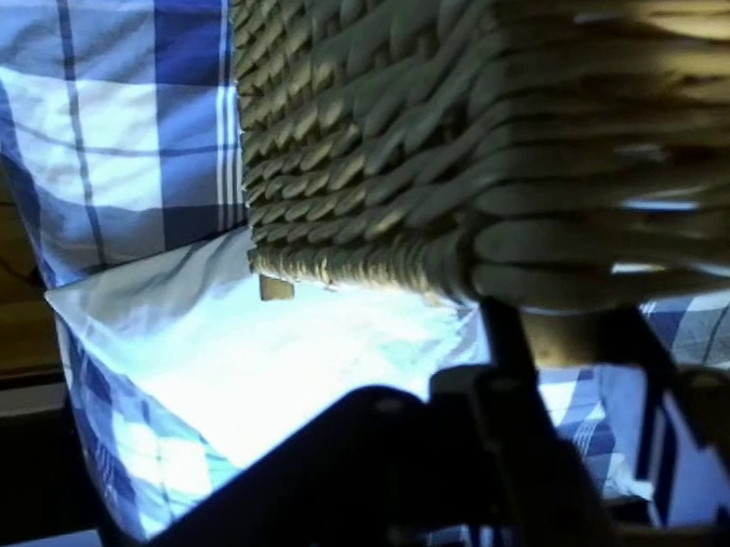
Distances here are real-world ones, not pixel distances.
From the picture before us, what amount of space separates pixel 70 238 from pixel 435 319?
457 mm

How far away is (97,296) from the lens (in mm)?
947

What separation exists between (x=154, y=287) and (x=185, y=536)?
86.0 cm

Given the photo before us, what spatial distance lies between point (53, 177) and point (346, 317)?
0.366 m

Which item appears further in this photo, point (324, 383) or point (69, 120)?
point (324, 383)

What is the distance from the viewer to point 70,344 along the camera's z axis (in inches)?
49.07

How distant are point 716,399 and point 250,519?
7.3 centimetres

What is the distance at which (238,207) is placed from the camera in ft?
3.006

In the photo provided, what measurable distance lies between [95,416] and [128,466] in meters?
0.107

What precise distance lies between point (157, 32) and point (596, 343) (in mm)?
689

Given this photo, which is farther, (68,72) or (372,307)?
(372,307)

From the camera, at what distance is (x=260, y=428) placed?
110.6 centimetres

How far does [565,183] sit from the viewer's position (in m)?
0.144

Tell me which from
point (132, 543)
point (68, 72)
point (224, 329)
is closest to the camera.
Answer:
point (68, 72)

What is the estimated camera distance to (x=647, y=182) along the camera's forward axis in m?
0.145

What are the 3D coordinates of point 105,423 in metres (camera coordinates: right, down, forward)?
(-0.416, 0.241, 1.305)

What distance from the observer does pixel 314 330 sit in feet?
3.216

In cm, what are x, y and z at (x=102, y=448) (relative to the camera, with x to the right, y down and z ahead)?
(-44.8, 30.0, 138.9)

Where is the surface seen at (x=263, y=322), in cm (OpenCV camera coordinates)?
(-11.9, 5.8, 94.2)

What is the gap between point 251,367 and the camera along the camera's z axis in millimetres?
998

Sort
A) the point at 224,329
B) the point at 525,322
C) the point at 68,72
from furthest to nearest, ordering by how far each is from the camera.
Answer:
the point at 224,329
the point at 68,72
the point at 525,322

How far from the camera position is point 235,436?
111.8 cm

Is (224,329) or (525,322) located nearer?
(525,322)
